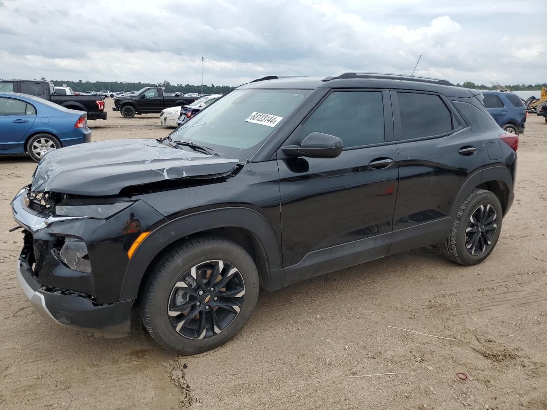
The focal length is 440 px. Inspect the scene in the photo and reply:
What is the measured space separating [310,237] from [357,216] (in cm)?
48

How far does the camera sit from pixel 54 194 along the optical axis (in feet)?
8.89

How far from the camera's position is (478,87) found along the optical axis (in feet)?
64.0

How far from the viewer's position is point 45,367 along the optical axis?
2.80 metres

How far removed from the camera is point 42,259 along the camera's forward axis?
8.51 ft

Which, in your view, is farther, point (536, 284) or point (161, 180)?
point (536, 284)

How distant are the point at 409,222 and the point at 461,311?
0.85m

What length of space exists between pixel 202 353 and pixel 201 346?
90mm

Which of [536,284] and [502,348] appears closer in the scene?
[502,348]

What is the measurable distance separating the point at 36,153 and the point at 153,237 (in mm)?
8240

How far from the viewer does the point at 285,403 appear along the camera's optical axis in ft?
8.34

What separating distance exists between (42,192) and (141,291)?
2.87ft

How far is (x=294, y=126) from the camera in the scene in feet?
10.5

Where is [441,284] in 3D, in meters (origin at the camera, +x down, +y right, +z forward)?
(0.77, 1.61, 4.18)

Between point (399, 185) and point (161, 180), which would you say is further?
point (399, 185)

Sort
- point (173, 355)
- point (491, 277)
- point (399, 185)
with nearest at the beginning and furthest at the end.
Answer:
1. point (173, 355)
2. point (399, 185)
3. point (491, 277)

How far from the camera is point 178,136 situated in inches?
156

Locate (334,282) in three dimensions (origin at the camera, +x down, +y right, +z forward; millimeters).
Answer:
(741, 582, 4156)

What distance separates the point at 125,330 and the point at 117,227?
2.22 feet

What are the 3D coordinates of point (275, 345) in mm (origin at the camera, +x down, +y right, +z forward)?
(1005, 14, 3117)

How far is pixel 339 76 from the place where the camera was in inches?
142

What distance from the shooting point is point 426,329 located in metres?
3.36

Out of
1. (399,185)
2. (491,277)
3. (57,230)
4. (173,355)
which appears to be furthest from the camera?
(491,277)
